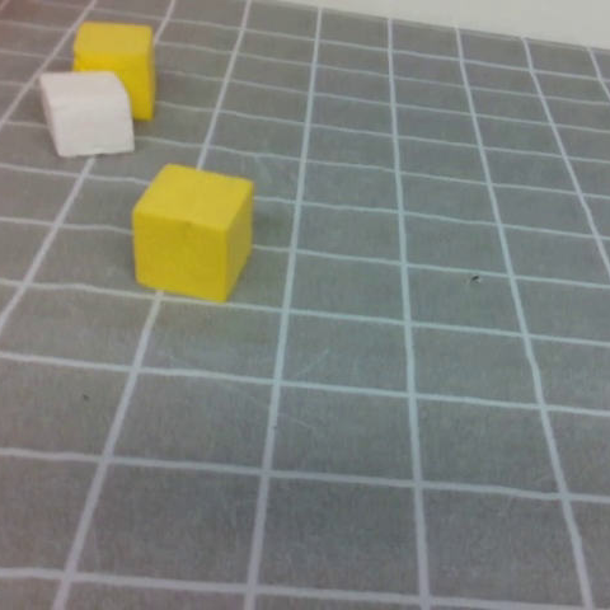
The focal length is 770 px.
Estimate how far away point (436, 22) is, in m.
0.554
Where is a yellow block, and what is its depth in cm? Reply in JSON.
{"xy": [115, 47], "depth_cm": 37.4}
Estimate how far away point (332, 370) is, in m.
0.280
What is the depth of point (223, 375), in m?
0.270
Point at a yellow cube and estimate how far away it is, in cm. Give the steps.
Position in the image: (193, 212)
Edges: (178, 293), (204, 171)
Apparent size = sqrt((204 - 178)**2 + (293 - 171)**2) = 125 px
Real size ~ 4.8 cm
Depth = focal length * real size / apparent size = 770 * 4.8 / 125 = 29.6 cm
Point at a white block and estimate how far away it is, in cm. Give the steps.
Position in the image: (87, 104)
Edges: (83, 72), (90, 154)
Apparent size = sqrt((90 - 83)**2 + (154 - 72)**2) = 82 px
Real size ~ 3.8 cm
Depth = focal length * real size / apparent size = 770 * 3.8 / 82 = 35.7 cm
